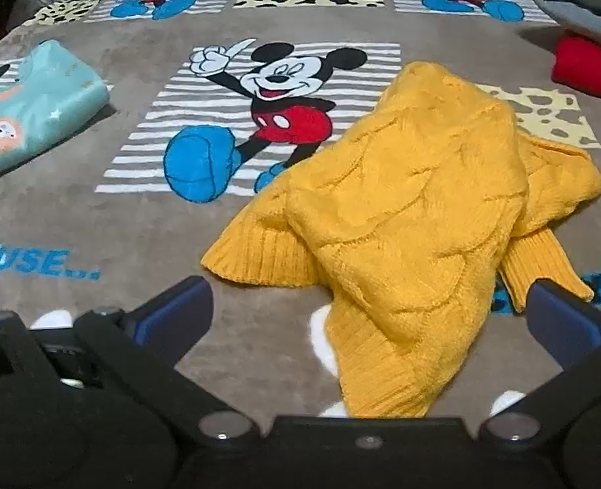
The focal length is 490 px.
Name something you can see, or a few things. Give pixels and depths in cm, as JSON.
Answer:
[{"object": "bed", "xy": [122, 58], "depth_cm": 67.7}, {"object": "yellow knitted sweater", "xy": [401, 205], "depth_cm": 32.2}]

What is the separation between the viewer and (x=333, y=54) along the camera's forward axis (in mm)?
628

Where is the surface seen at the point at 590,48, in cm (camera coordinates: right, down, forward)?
(37.9, -25.0, 52.1)

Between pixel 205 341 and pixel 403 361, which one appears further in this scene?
pixel 205 341

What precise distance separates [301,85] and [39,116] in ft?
1.058

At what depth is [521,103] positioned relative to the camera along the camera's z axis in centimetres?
52.7

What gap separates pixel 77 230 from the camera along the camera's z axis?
419mm

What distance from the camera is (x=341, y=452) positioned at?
6.0 cm

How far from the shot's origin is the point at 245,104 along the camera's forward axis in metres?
0.552

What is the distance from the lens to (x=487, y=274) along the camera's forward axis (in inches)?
11.00

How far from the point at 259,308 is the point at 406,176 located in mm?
142

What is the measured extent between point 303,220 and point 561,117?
0.374 meters

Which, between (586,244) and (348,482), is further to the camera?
(586,244)

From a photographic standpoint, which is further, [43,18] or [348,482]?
[43,18]

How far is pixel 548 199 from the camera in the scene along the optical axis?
1.193ft

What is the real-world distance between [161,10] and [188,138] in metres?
0.460

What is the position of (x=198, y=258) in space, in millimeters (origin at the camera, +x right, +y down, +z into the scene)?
(-83, 12, 390)

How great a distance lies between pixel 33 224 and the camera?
1.401ft
